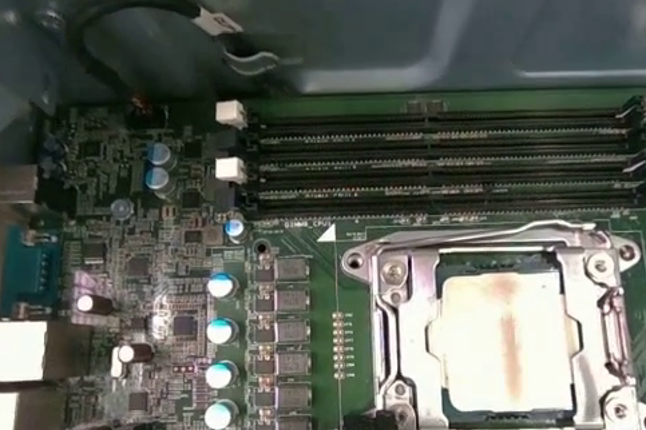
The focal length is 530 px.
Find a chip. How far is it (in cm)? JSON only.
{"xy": [292, 270], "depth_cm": 17.7}
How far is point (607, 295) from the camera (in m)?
0.175
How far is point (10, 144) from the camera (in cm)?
17.6
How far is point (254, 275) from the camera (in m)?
0.181
